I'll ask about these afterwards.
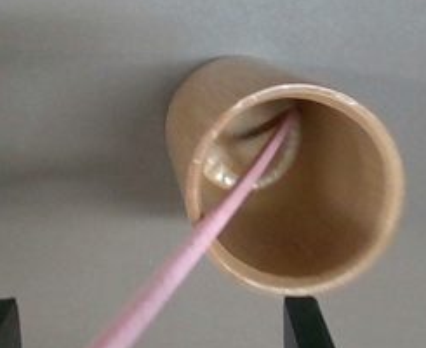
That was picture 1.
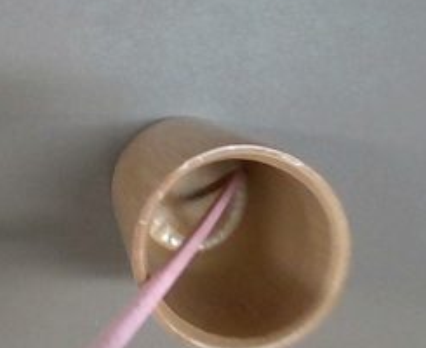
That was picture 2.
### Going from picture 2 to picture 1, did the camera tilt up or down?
down

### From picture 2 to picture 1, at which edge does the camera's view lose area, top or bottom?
top

